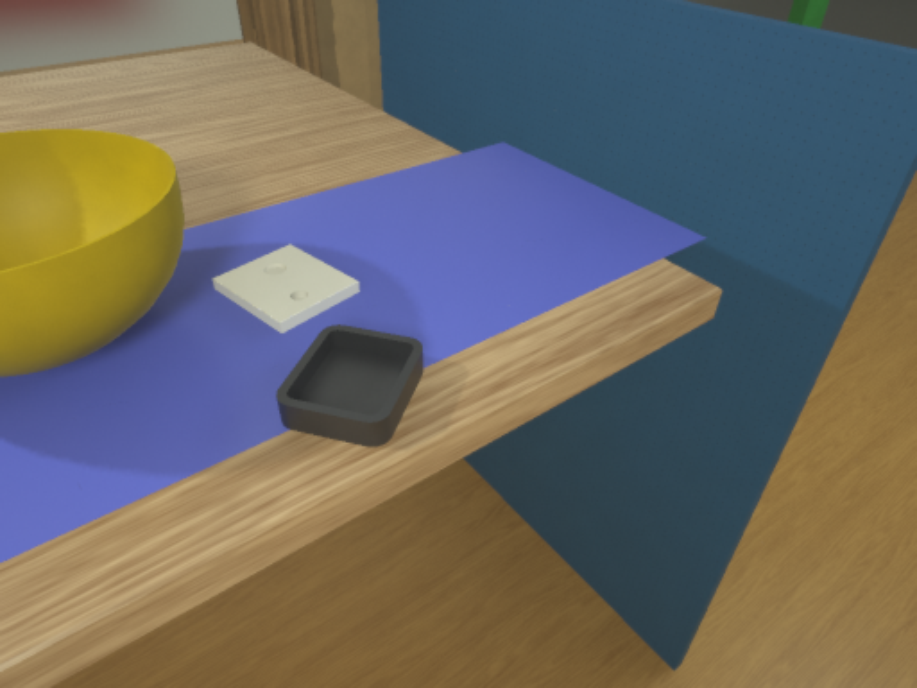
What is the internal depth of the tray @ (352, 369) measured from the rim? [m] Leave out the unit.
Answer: 0.013
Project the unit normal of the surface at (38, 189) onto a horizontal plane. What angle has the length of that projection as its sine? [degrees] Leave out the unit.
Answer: 73
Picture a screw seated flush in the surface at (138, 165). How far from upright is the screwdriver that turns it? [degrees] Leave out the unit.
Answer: 85
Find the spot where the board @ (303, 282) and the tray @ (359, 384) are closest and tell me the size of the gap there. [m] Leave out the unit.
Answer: 0.037
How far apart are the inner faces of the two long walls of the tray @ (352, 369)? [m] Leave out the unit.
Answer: 0.055
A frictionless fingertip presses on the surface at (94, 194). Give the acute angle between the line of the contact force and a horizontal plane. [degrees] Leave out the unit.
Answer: 22
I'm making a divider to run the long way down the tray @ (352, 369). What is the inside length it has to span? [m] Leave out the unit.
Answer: 0.066
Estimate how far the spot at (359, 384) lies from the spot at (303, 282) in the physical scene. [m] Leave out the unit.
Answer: 0.118
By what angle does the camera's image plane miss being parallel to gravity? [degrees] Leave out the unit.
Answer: 38
